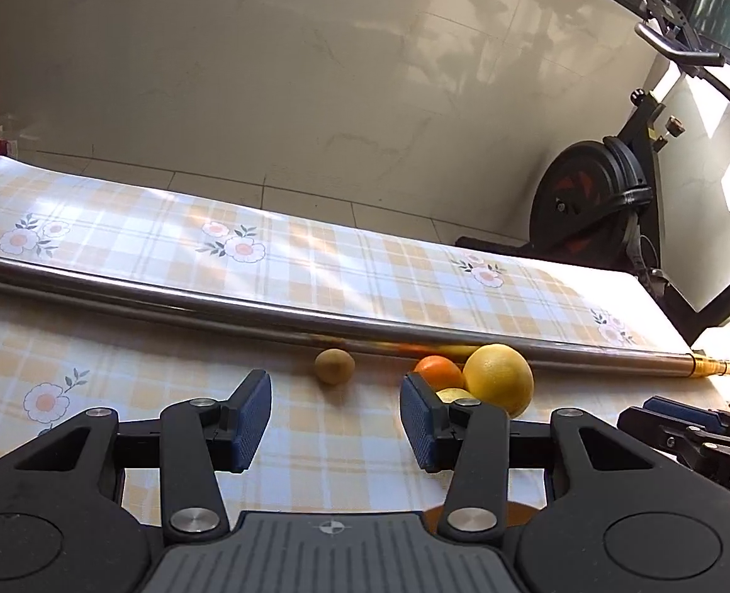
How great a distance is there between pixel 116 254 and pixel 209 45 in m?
1.068

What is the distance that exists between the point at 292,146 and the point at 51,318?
121.5 centimetres

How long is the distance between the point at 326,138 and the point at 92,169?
77.0cm

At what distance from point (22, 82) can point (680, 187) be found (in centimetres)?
210.5

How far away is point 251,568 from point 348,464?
0.253 m

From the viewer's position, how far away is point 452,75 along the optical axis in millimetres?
1321

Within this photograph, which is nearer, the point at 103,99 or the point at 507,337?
the point at 507,337

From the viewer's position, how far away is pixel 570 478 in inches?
2.80

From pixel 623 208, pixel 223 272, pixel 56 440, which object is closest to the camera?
pixel 56 440

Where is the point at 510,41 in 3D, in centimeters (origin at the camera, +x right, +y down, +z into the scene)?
(46.9, -78.6, 126.6)

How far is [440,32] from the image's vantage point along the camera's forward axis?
48.34 inches

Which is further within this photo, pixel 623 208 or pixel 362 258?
pixel 623 208

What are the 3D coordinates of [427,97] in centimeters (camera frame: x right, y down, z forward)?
(20.1, -61.4, 136.2)

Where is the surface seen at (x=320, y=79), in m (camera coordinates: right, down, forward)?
(-0.125, -0.639, 1.279)

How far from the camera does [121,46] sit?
1.102 metres

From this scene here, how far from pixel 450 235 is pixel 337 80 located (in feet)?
2.210

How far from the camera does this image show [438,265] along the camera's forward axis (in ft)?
1.683

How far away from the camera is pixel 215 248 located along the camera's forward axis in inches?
16.39

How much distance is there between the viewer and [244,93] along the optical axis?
127.2 cm

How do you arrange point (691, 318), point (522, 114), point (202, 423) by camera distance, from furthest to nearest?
point (522, 114) > point (691, 318) > point (202, 423)

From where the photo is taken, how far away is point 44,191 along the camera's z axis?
0.395 metres

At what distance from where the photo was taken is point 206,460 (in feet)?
0.255
